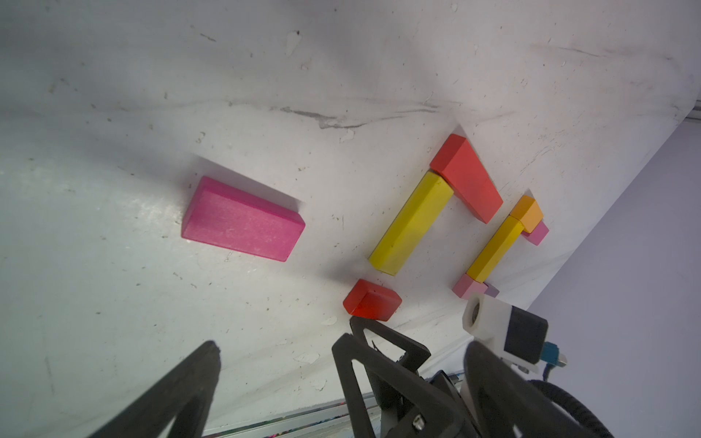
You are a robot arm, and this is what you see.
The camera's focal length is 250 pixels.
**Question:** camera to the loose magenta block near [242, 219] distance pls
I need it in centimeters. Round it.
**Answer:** 13 cm.

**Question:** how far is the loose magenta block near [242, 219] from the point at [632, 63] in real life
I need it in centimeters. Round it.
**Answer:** 47 cm.

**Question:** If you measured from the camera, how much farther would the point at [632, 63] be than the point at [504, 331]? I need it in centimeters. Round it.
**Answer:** 12 cm.

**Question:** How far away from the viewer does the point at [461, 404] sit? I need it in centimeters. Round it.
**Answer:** 17 cm.

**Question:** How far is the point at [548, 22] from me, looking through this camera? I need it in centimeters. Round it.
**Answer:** 20 cm.

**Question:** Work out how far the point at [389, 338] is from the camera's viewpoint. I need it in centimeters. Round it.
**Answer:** 24 cm.

